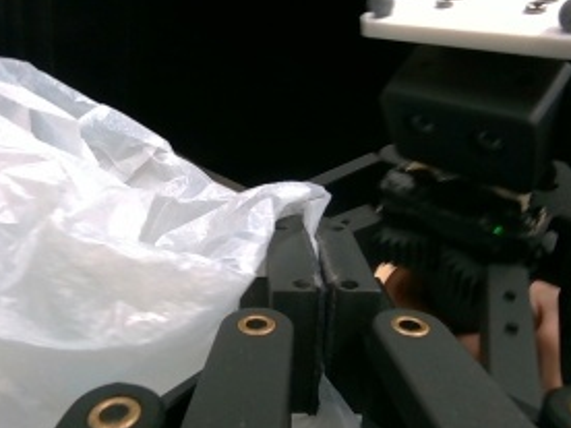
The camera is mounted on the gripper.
| camera proximity the spot at pixel (67,65) vs the spot at pixel (234,327) | the spot at pixel (234,327) |
| the spot at pixel (483,180) depth (from camera) | 0.122 m |
| distance from camera to the spot at pixel (423,238) | 0.132 m |
| which farther the spot at pixel (154,102) vs the spot at pixel (423,189) | the spot at pixel (154,102) |
